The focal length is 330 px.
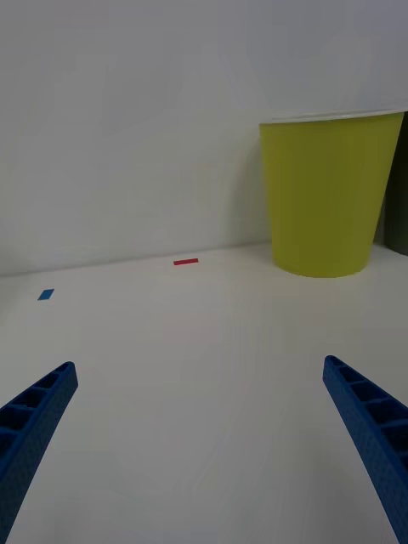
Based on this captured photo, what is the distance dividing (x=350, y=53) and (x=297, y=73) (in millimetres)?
92

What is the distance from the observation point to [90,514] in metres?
0.219

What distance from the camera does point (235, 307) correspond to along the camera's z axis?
462 mm

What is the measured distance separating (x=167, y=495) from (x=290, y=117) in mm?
569

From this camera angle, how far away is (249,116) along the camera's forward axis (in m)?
0.563

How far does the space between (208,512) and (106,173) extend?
20.56 inches

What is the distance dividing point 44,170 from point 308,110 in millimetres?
463

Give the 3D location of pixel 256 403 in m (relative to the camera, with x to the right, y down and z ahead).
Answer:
(0.048, 0.117, 0.300)

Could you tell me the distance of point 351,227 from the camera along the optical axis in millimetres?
474

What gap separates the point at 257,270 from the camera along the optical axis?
22.12 inches

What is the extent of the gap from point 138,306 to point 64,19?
1.411 ft

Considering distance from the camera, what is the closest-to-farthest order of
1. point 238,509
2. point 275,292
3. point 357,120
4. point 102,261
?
point 238,509, point 357,120, point 275,292, point 102,261

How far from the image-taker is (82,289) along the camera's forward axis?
559 mm

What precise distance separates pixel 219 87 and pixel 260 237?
275 millimetres

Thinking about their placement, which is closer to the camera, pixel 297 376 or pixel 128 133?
pixel 297 376

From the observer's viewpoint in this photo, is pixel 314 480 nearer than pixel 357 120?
Yes

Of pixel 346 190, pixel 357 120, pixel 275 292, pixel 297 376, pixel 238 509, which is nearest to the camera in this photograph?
pixel 238 509

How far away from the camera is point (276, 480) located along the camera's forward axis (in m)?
0.229

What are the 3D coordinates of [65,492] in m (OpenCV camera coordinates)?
(-0.098, 0.156, 0.236)

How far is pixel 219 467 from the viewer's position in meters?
0.243

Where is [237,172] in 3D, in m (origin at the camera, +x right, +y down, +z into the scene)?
(0.063, -0.183, 0.602)

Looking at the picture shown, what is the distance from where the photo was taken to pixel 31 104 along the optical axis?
523 mm
